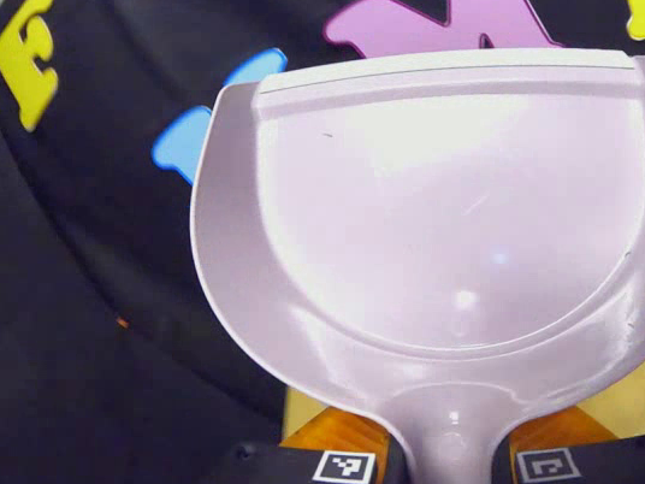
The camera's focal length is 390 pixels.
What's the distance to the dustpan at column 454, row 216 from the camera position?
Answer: 14 cm
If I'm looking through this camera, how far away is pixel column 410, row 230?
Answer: 14 cm
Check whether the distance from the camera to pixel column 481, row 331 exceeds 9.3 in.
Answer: no
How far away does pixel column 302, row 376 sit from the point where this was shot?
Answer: 12 cm
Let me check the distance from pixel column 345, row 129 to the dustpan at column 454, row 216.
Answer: 6 cm
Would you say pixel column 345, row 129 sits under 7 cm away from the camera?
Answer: no
